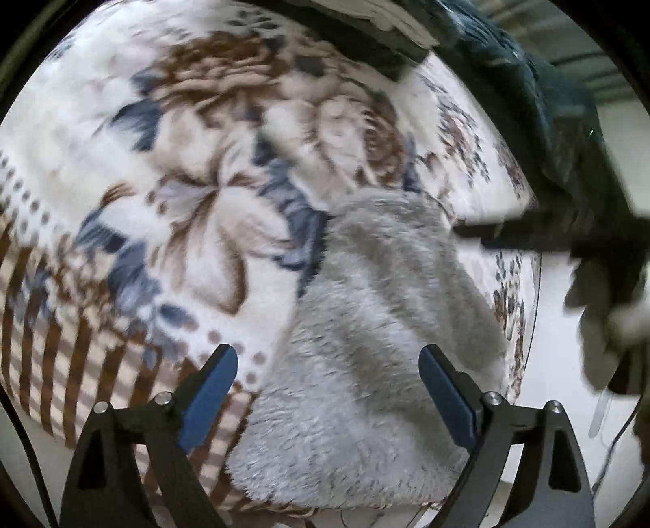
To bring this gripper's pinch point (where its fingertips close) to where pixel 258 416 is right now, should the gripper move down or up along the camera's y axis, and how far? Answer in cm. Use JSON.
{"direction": "down", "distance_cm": 8.3}

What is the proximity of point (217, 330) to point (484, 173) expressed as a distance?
1.795 feet

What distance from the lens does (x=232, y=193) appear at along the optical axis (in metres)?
0.18

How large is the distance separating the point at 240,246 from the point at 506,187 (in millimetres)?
637

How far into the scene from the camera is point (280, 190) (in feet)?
0.68

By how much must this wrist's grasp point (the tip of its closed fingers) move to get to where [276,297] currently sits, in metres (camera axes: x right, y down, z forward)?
(-0.041, -0.017, 0.070)

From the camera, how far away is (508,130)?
0.48 meters

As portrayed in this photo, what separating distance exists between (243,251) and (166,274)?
0.07 metres

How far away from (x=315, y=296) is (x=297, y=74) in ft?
0.82

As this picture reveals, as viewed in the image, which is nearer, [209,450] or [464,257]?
[209,450]

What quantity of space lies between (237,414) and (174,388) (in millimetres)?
56

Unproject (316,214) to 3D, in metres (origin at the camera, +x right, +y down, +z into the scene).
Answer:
(-0.009, -0.057, 0.223)

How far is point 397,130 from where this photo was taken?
0.28 m

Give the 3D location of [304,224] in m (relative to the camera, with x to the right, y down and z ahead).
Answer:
(-0.019, -0.046, 0.216)

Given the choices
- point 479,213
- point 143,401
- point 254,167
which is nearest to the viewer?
point 143,401

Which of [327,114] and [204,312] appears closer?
[204,312]

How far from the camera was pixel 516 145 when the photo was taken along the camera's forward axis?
1.688ft

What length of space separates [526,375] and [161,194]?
977 millimetres

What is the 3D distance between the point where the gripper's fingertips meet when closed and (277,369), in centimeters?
8.8

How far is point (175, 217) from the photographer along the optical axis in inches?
6.35

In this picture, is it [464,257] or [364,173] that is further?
[464,257]

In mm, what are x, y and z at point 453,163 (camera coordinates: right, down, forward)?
(215, -190, 348)

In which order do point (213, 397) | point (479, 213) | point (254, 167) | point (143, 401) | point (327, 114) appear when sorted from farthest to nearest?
point (479, 213) → point (327, 114) → point (254, 167) → point (143, 401) → point (213, 397)

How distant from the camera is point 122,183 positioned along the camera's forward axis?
0.14 metres

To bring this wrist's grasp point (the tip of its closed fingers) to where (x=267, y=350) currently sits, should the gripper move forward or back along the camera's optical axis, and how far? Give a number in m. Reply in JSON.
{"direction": "forward", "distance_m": 0.064}

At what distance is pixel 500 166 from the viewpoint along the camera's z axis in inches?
18.74

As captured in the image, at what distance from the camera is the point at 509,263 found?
0.46 meters
